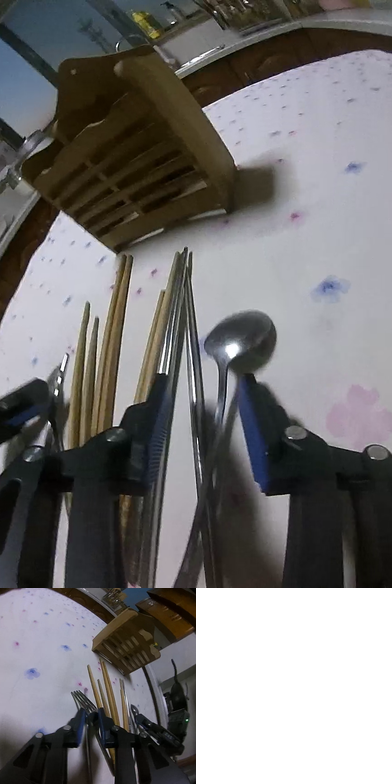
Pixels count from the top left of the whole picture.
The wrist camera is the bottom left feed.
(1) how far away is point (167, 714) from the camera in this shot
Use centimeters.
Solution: Roughly 50.8 centimeters.
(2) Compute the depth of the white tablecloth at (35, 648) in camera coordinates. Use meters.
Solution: I'd say 0.104 meters.
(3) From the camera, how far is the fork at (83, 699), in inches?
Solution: That's 5.2 inches.
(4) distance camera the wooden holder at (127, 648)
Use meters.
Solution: That's 0.208 meters.
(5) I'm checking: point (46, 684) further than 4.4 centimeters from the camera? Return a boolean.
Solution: true
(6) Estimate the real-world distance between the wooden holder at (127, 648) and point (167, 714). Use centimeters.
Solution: Roughly 60.0 centimeters.
